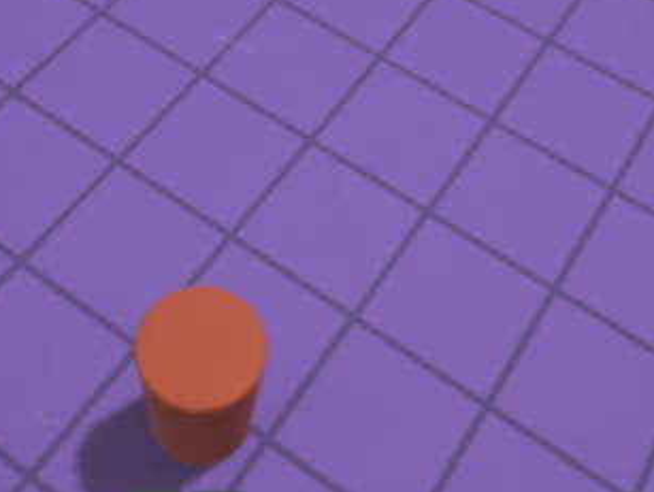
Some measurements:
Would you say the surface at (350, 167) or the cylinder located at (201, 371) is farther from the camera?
The surface at (350, 167).
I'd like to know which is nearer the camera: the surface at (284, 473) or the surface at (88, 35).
The surface at (284, 473) is in front.
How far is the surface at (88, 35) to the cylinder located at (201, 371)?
Around 14.5cm.
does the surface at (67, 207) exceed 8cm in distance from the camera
Yes
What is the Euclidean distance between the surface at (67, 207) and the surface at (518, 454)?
Around 13.8cm.
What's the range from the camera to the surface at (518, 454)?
Roughly 19.2cm.
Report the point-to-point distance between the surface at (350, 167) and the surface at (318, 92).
The distance is about 2.9cm.
